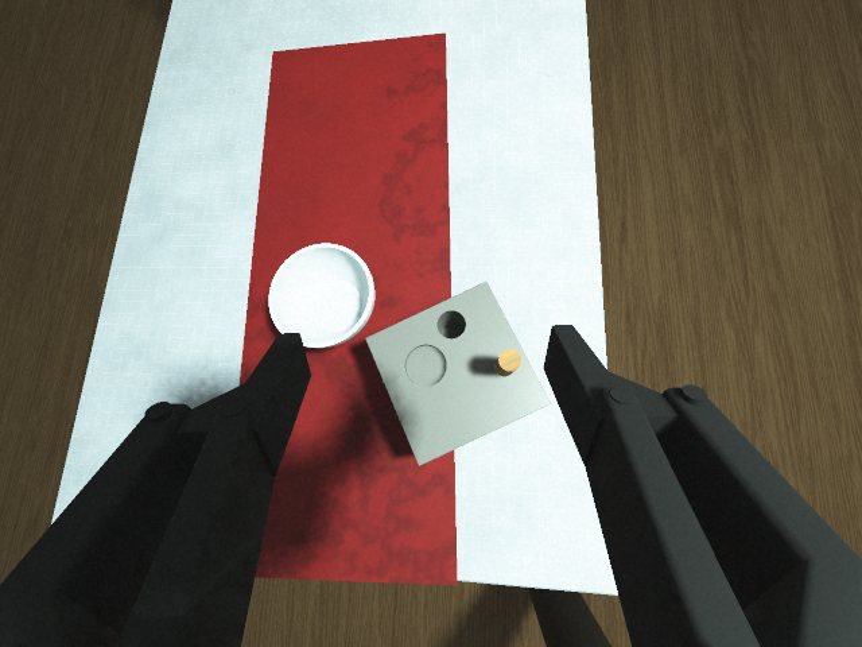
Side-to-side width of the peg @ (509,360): 1.4 centimetres
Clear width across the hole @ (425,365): 3.2 centimetres
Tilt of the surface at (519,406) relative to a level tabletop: 0°
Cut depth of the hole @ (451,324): 4.2 centimetres
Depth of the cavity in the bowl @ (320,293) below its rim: 3.9 centimetres
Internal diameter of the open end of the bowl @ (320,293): 8.6 centimetres
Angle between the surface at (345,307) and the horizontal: 0°
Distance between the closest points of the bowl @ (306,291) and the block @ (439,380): 1.5 centimetres
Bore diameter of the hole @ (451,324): 2.2 centimetres
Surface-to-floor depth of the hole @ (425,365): 0.6 centimetres
